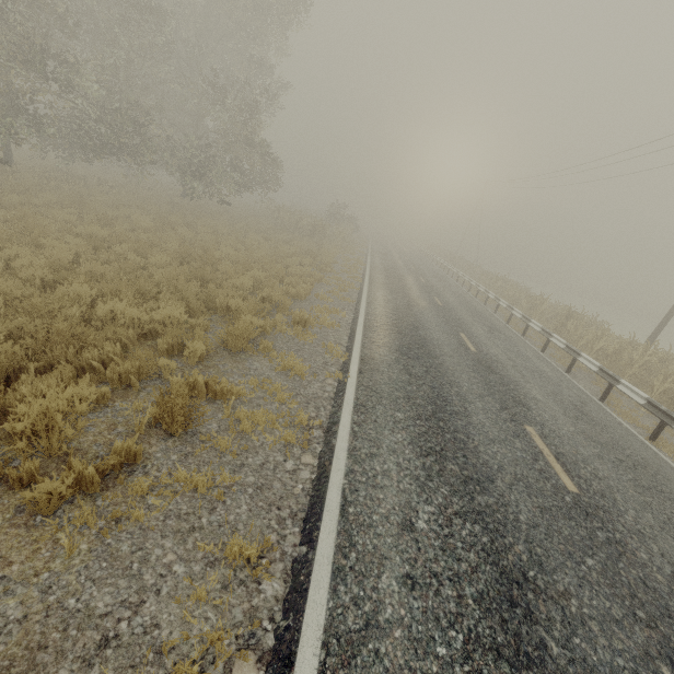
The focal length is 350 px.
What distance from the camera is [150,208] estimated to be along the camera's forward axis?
18336 mm

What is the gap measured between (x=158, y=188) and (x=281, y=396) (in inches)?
1070

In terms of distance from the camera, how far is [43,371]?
5.04 meters

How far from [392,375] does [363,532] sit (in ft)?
13.6

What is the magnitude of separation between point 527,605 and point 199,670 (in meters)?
2.96

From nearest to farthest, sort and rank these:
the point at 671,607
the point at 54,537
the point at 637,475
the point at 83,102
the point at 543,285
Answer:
1. the point at 54,537
2. the point at 671,607
3. the point at 637,475
4. the point at 83,102
5. the point at 543,285

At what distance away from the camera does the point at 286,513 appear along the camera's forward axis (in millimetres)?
3858

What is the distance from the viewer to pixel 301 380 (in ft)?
22.1

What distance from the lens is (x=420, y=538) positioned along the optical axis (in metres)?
3.83

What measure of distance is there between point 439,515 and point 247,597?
7.56ft

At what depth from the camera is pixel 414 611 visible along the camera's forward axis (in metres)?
3.10

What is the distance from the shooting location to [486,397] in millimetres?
7761

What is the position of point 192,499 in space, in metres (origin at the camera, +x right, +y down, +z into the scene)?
(-1.53, 1.72, 3.74)

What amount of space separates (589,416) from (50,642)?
405 inches

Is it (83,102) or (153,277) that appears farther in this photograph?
(83,102)

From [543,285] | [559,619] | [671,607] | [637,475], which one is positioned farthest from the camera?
[543,285]

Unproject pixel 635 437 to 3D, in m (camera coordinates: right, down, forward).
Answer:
(7.17, 2.40, 8.42)

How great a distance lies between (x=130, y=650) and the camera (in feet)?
8.24

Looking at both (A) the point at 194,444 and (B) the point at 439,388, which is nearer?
(A) the point at 194,444

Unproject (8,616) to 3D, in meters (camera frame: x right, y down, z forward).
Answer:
(-2.31, 1.96, 2.49)

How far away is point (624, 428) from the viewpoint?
8741 mm

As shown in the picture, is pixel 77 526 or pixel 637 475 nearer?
pixel 77 526

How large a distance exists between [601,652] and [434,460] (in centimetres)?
244
